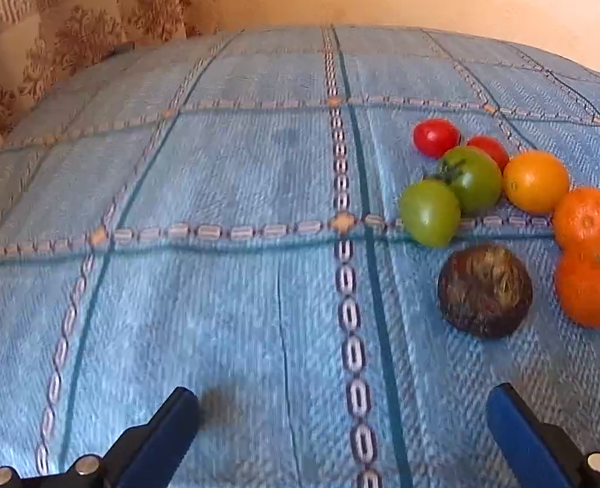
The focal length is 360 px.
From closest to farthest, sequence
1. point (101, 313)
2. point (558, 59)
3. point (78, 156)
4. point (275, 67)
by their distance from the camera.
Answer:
point (101, 313)
point (78, 156)
point (275, 67)
point (558, 59)

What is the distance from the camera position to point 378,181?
0.19m

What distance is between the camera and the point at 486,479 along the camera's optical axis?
87 millimetres

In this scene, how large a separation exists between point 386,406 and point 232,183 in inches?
5.48

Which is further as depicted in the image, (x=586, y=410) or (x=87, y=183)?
(x=87, y=183)

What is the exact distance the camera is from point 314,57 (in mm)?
318

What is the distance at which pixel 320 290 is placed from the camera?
0.14 metres

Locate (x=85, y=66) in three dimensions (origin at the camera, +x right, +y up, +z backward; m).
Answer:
(-0.383, 0.321, -0.482)

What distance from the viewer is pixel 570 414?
95 mm

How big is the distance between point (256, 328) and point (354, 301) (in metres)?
0.04

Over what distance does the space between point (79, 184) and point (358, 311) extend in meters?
0.20

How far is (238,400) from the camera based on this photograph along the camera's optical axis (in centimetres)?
11.6

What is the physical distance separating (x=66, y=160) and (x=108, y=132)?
4.1cm

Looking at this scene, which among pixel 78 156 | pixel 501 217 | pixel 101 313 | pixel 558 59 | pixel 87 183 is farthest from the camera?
pixel 558 59

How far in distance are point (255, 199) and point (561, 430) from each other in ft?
0.54

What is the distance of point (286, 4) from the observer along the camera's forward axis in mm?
894

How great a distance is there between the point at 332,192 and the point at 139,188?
0.371ft

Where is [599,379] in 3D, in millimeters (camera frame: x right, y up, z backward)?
(126, -54, -102)

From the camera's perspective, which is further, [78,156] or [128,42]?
[128,42]

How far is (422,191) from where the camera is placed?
0.15 metres

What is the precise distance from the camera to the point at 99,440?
0.10 metres

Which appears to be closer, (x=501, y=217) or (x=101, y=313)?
(x=101, y=313)

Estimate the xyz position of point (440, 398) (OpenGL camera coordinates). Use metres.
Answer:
(0.049, -0.054, -0.109)
